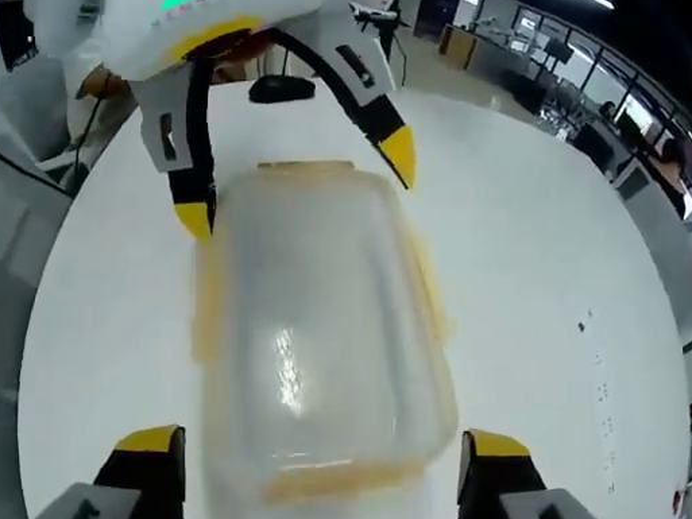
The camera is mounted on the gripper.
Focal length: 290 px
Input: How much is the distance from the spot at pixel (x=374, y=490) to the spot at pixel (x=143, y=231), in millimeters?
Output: It's about 287 mm.
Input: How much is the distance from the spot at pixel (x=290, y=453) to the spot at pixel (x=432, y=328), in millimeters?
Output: It's about 135 mm.
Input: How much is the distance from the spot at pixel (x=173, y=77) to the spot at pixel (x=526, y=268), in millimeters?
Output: It's about 335 mm.
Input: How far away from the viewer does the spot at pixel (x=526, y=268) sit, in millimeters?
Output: Maybe 264 mm.
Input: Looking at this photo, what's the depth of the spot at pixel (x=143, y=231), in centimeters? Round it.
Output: Estimated at 22 cm.
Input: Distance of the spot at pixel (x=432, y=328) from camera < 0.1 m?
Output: no
